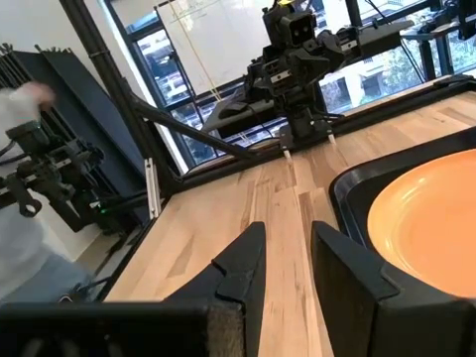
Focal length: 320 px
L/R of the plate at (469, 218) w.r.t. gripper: Right
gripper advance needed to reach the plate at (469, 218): 0.213 m
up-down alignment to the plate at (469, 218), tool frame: 0.106 m down
